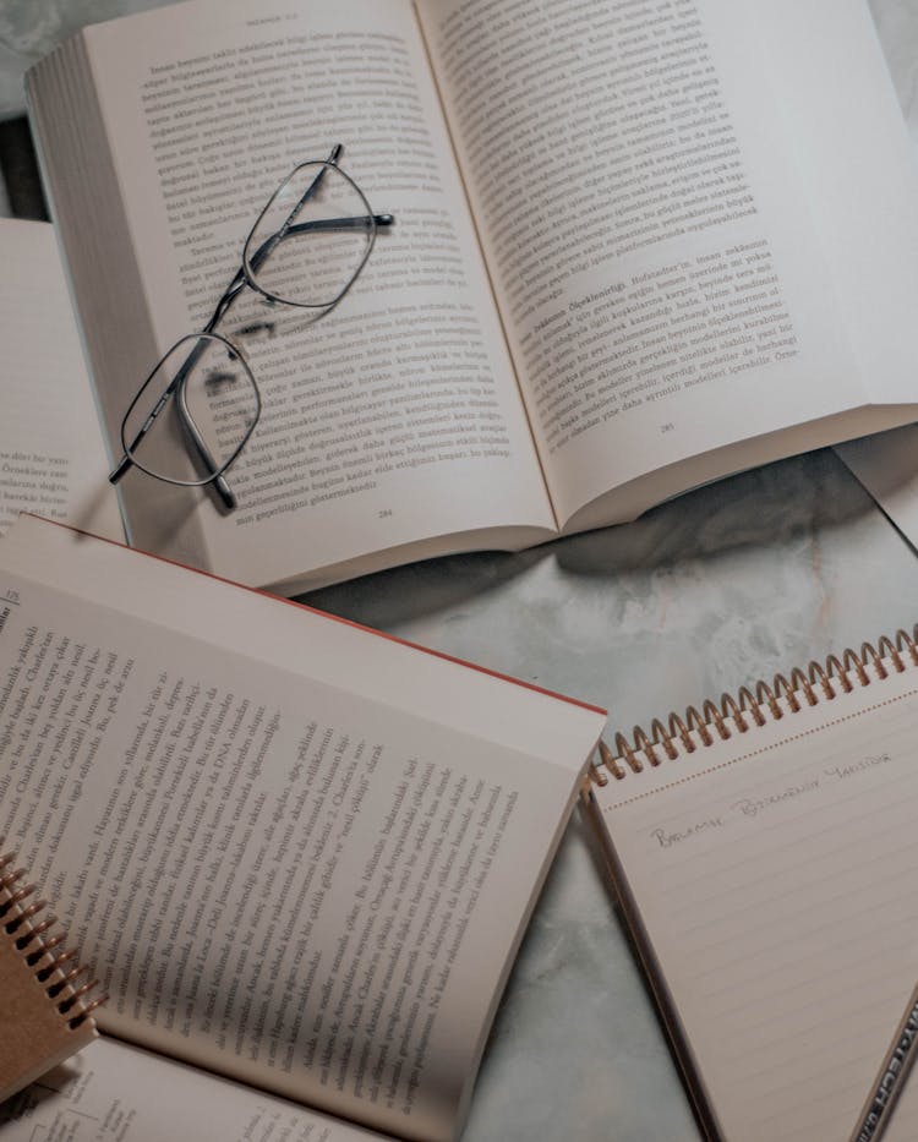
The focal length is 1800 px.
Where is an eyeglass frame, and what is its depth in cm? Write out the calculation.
Location: (233, 349)
Edge pixels: (152, 474), (343, 147)
Size in pixels = √((343 - 152)² + (474 - 147)²) = 379 px
Real size ≈ 13.1 cm
Distance = focal length × real size / size in pixels = 1800 × 13.1 / 379 = 62.2 cm
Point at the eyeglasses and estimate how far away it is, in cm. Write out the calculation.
Location: (216, 364)
Edge pixels: (153, 474), (348, 176)
Size in pixels = √((348 - 153)² + (474 - 176)²) = 356 px
Real size ≈ 12.3 cm
Distance = focal length × real size / size in pixels = 1800 × 12.3 / 356 = 62.2 cm
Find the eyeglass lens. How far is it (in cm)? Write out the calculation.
Location: (192, 411)
Edge pixels: (156, 475), (230, 345)
Size in pixels = √((230 - 156)² + (475 - 345)²) = 150 px
Real size ≈ 5.2 cm
Distance = focal length × real size / size in pixels = 1800 × 5.2 / 150 = 62.4 cm
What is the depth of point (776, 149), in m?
0.619
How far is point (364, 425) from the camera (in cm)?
61.5
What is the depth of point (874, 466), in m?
0.647
